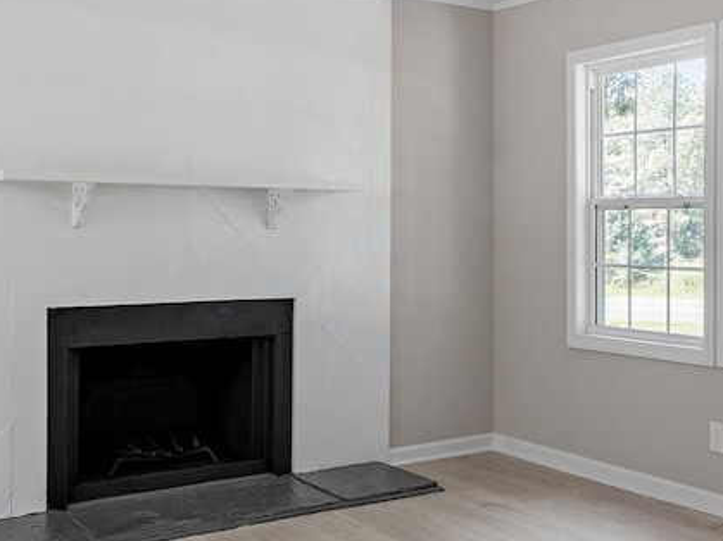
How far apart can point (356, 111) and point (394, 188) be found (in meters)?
0.46

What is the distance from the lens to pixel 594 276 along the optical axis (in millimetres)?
4940

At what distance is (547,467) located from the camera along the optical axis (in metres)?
5.09

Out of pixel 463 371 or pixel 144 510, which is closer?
pixel 144 510

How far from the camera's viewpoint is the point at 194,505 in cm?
430

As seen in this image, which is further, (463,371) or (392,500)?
(463,371)

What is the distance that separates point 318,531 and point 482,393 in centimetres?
167

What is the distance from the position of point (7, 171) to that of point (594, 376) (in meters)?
2.86

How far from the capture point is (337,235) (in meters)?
4.94

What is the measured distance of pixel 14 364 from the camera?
13.5 feet

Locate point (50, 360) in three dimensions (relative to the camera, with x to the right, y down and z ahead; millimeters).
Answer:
(-1302, 379, 4207)

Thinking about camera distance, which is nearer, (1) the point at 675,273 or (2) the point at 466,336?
(1) the point at 675,273

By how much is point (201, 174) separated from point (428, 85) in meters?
1.41

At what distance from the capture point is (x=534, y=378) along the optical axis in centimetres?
522

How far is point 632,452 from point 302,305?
173 centimetres

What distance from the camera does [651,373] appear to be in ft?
14.9

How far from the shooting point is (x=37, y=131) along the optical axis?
415 cm

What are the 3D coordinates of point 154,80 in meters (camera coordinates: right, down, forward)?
(-0.92, -0.85, 4.40)

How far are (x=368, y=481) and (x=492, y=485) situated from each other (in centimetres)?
61

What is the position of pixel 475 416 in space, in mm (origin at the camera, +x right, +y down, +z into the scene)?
(629, 804, 5432)

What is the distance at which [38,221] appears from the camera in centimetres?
415
